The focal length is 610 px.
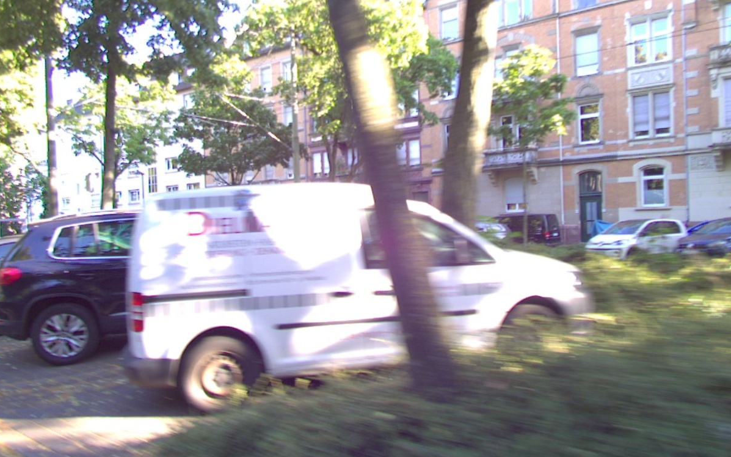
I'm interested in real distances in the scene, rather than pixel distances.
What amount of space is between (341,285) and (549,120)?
17375mm

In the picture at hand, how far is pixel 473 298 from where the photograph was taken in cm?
516

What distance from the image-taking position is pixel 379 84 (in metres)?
3.08

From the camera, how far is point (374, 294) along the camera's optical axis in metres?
4.96

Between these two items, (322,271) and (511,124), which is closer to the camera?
(322,271)

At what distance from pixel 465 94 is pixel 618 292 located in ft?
11.7

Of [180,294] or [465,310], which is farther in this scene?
[465,310]

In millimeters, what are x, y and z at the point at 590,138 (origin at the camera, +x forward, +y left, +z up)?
(38135, -14047, 5421)

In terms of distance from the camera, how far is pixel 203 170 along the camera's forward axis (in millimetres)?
33310

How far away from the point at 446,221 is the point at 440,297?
0.65 m

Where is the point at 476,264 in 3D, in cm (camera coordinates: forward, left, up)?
(522, -94, -30)

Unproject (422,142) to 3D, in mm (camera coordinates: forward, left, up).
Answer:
(41251, -3829, 5696)

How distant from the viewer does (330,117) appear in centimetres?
3010

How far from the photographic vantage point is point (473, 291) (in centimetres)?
517

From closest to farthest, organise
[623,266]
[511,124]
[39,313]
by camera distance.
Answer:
[39,313] < [623,266] < [511,124]

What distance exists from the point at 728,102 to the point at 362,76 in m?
31.8

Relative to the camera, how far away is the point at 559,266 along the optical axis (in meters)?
5.40

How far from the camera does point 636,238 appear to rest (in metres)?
9.19

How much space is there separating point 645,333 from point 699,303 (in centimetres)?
71

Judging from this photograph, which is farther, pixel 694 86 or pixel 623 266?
pixel 694 86

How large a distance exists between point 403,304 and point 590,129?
3762cm

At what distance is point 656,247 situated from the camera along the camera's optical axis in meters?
9.16

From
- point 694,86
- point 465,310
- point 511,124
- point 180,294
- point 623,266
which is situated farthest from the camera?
point 511,124
